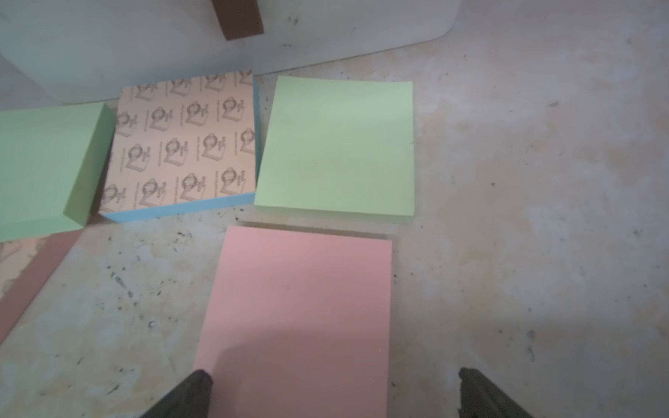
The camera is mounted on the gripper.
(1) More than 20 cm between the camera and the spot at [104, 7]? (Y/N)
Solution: N.
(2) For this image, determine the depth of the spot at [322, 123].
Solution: 13.8 cm.
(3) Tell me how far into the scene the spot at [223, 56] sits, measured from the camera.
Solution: 15.3 cm.
